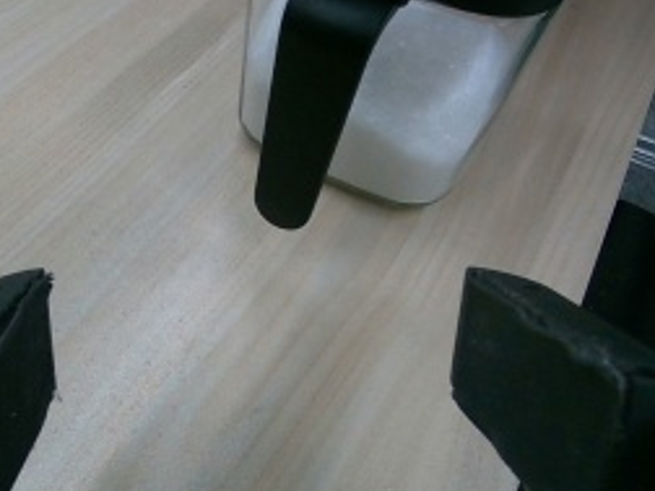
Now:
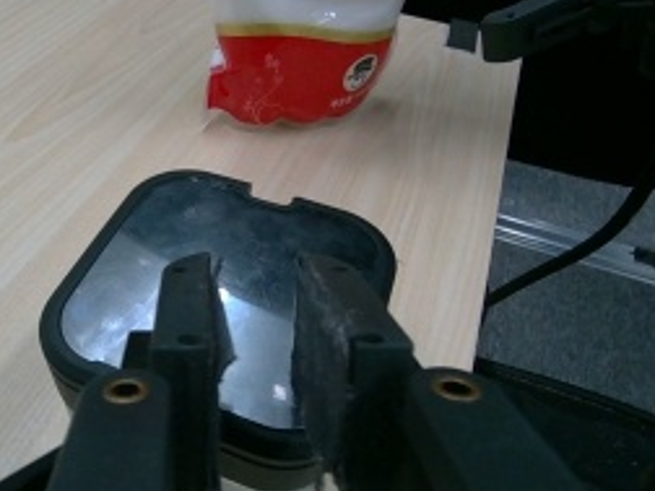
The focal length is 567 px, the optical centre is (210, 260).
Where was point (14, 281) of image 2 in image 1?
out of view
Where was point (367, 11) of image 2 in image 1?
out of view
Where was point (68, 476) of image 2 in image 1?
on the gripper
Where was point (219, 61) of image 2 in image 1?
out of view
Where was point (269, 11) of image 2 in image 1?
out of view
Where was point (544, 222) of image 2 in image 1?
out of view
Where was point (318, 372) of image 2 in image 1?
on the gripper
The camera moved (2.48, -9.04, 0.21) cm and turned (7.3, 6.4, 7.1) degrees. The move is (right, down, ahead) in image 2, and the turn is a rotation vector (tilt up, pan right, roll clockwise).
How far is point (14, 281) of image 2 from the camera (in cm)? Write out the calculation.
Match in image 1: out of view, so can't triangulate
Depth by eye ≈ 24.6 cm
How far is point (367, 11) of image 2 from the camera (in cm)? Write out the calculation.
Match in image 1: out of view, so can't triangulate
Depth by eye ≈ 27.4 cm
